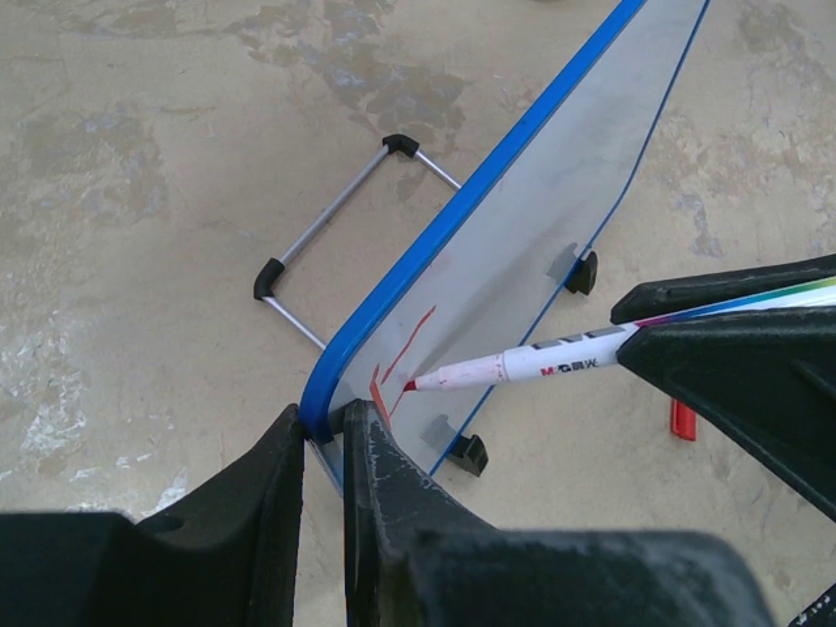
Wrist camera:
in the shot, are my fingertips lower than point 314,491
no
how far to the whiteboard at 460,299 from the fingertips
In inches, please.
2.1 in
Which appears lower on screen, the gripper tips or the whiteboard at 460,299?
the gripper tips
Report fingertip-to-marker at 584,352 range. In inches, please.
2.6 in
